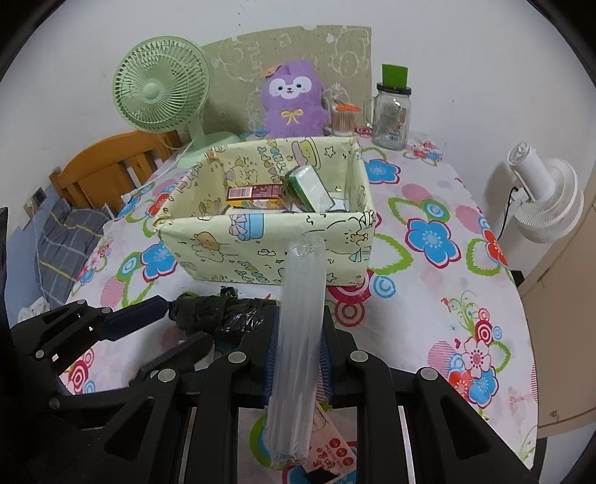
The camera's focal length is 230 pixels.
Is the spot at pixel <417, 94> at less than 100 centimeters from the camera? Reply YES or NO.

YES.

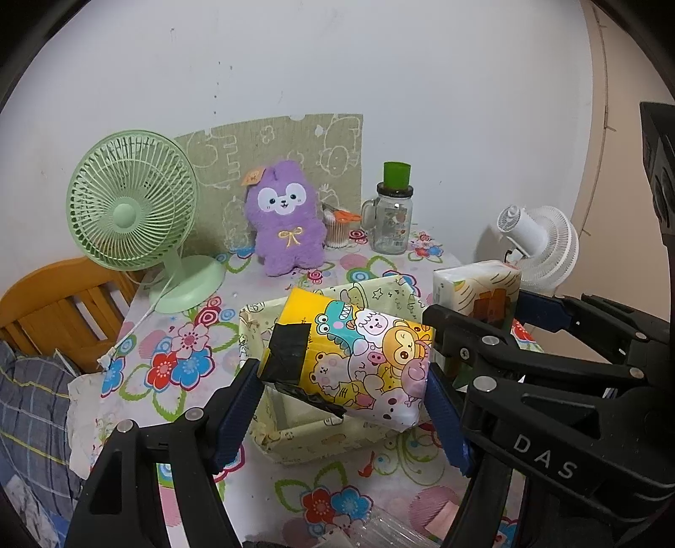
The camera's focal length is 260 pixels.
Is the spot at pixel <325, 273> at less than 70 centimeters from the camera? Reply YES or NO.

YES.

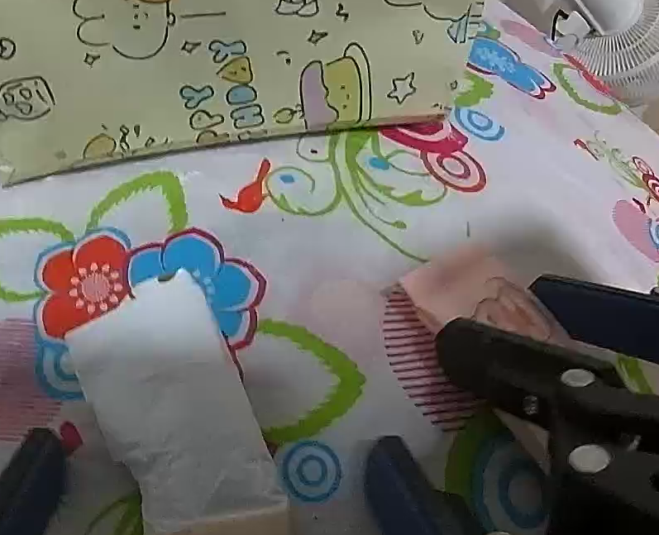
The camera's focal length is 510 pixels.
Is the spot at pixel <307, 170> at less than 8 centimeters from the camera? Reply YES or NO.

NO.

